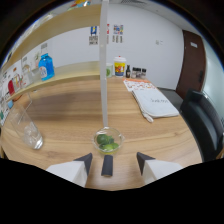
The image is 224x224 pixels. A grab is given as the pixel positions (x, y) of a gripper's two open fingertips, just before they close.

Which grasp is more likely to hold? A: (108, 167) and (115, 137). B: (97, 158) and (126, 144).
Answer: B

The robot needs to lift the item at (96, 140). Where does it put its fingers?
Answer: [[89, 146], [124, 154]]

